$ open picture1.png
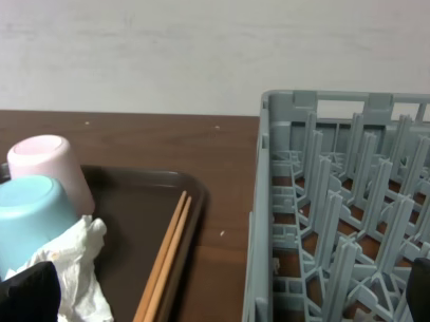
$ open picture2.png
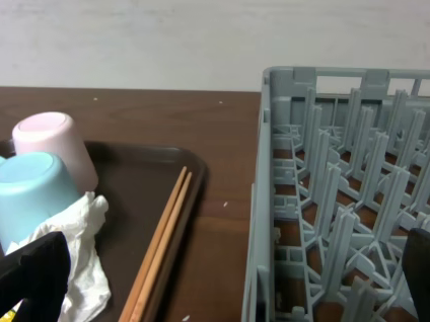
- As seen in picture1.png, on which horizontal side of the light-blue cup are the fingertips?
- right
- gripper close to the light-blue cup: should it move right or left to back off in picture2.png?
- right
